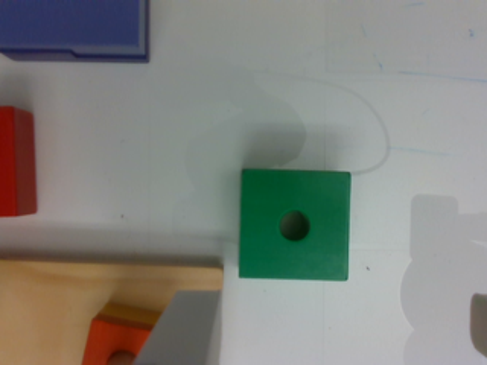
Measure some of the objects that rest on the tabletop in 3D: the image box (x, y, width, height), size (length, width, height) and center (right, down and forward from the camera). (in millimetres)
1. green block: [239, 170, 113, 111]; [58, 58, 32]; [27, 23, 268] mm

